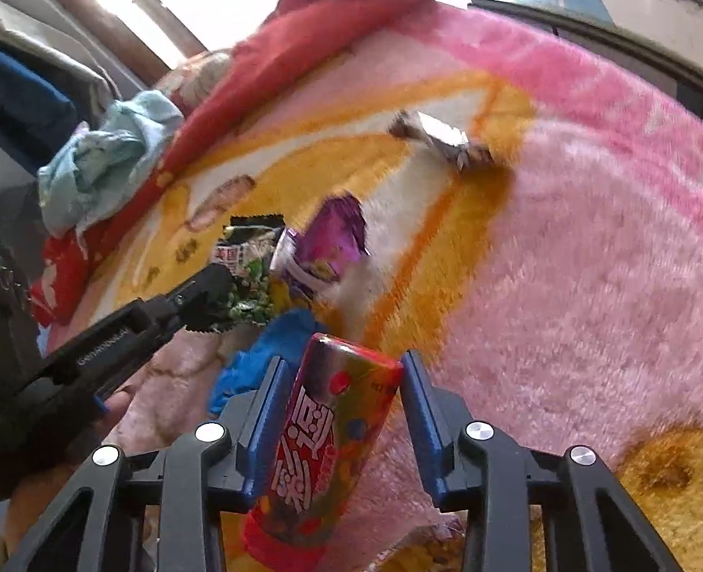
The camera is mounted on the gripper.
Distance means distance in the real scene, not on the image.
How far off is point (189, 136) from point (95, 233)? 20.4 centimetres
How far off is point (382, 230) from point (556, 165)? 10.1 centimetres
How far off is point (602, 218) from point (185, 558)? 18.4 centimetres
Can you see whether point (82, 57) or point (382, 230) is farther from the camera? Farther: point (82, 57)
